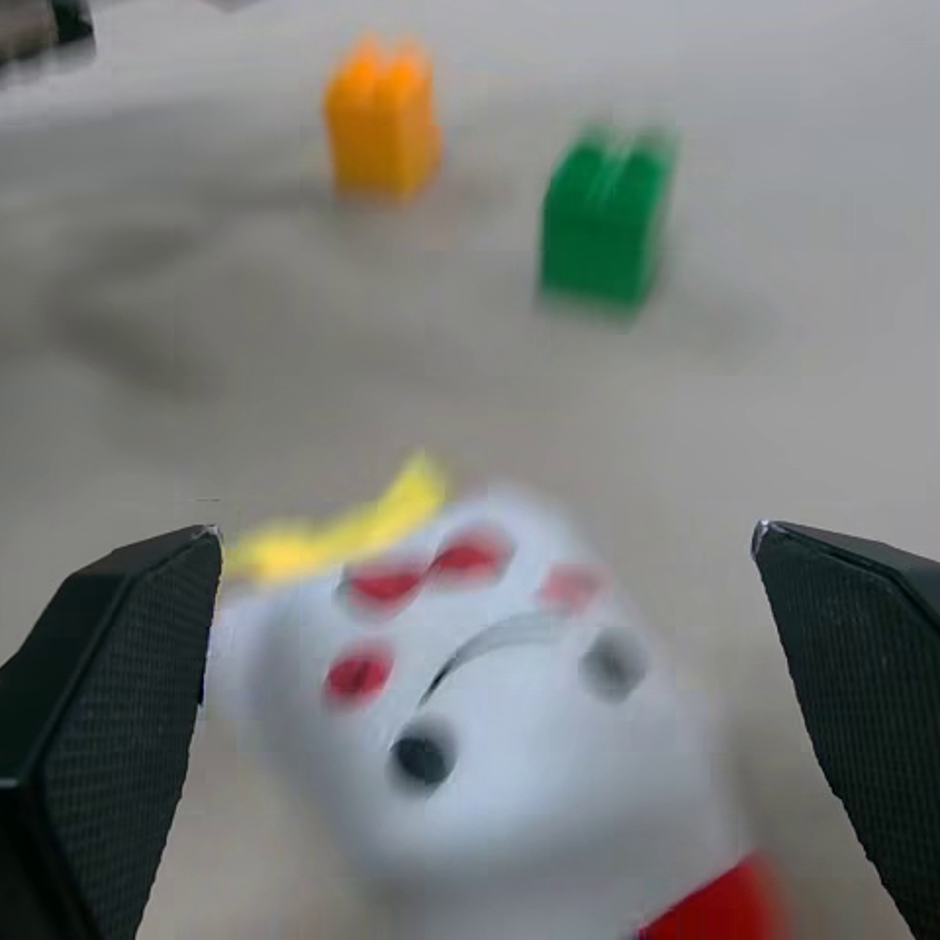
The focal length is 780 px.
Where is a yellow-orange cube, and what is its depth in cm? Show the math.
Position in the image: (378, 98)
Edge pixels: (382, 51), (382, 192)
Span in the image = 192 - 51 = 141 px
Real span ~ 4.8 cm
Depth = focal length * real span / span in the image = 780 * 4.8 / 141 = 26.6 cm
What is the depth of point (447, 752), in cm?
10.8
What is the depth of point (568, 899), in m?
0.107
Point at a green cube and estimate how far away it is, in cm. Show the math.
Position in the image: (606, 204)
Edge pixels: (591, 296), (616, 135)
Span in the image = sqrt((616 - 591)**2 + (296 - 135)**2) = 163 px
Real span ~ 4.7 cm
Depth = focal length * real span / span in the image = 780 * 4.7 / 163 = 22.5 cm
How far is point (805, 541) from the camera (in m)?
0.092
